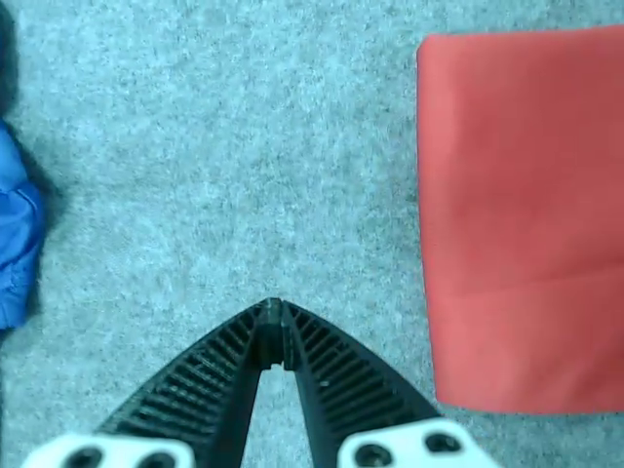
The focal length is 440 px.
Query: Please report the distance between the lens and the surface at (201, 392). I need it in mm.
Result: 89mm
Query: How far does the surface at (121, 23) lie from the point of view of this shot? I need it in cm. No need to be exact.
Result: 21cm
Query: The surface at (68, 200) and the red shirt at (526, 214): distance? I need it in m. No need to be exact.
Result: 0.21m
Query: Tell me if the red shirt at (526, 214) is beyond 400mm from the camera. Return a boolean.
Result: false
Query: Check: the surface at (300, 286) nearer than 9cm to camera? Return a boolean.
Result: false
